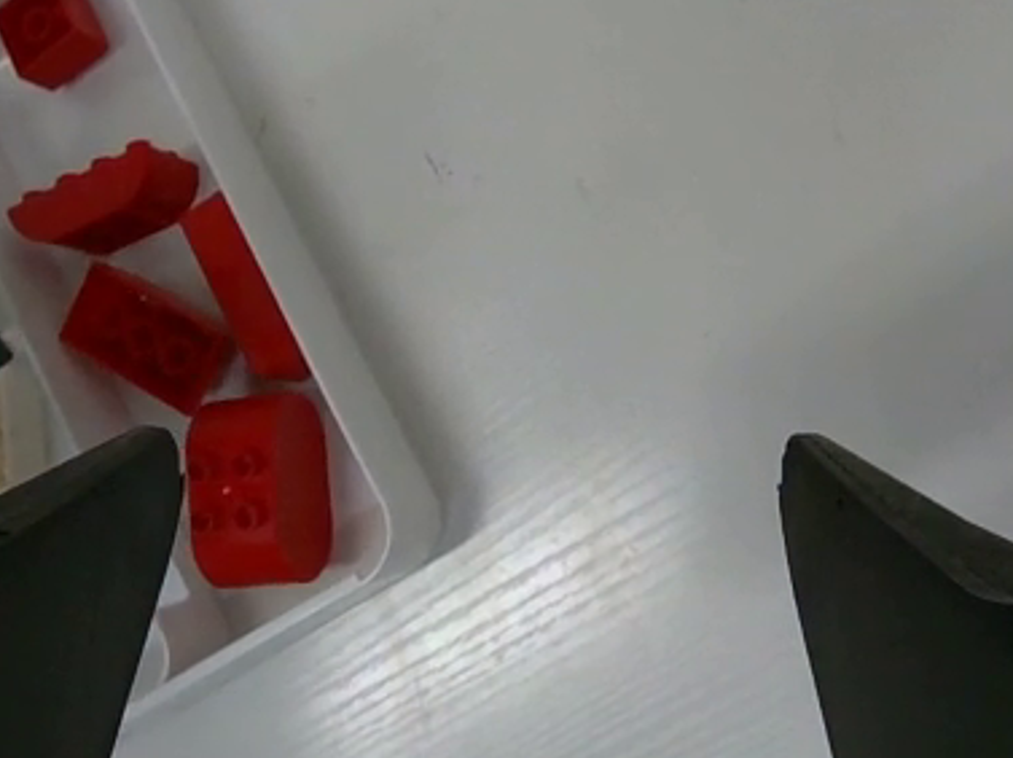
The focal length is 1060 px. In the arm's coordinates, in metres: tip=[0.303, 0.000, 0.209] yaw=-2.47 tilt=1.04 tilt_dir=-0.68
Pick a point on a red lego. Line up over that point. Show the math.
Red lego: at (256, 450)
Going straight down, the gripper lands at: (716, 458)
Gap right in the picture ≈ -0.138 m
Gap up in the picture ≈ 0.003 m
Picture right, in the arm's axes = (cos(yaw), sin(yaw)) = (cos(-2.47), sin(-2.47)) = (-0.783, -0.622)
Picture up, in the arm's axes = (-sin(yaw), cos(yaw)) = (0.622, -0.783)
Move = gap right × picture right + gap up × picture up = -0.138 × (-0.783, -0.622) + 0.003 × (0.622, -0.783) = (0.110, 0.083) m
Goal = tip + move = (0.303, 0.000) + (0.110, 0.083) = (0.413, 0.083) m
Distance to move = √(0.110² + 0.083²) = 0.138 m
Lined up before moving (within 0.02 m)? 0.138 ≥ 0.02, so no
